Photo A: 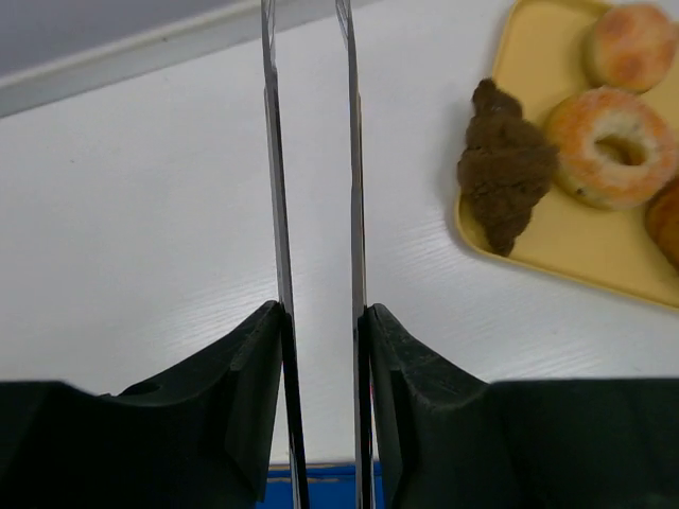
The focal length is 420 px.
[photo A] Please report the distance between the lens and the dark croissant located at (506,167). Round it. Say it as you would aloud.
Twenty-seven centimetres
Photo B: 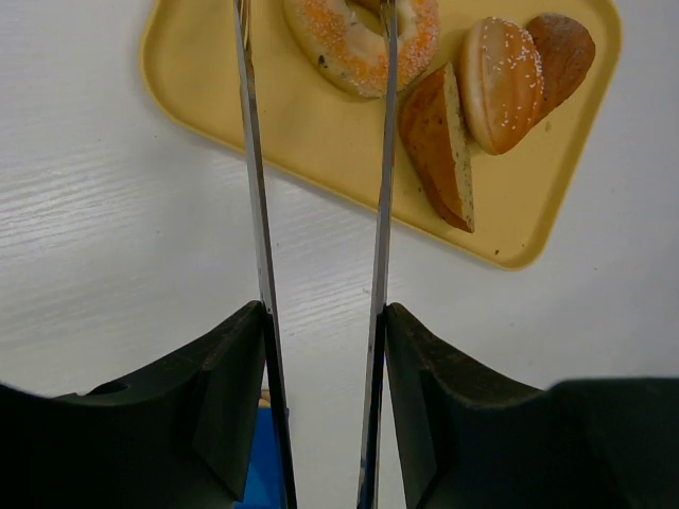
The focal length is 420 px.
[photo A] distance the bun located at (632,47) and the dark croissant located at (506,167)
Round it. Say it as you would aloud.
Thirteen centimetres
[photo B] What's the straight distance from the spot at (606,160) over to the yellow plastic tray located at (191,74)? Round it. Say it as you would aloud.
Thirty-three centimetres
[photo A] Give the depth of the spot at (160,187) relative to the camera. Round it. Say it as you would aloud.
Thirty-two centimetres
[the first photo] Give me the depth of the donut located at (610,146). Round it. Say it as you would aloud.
Thirty-one centimetres
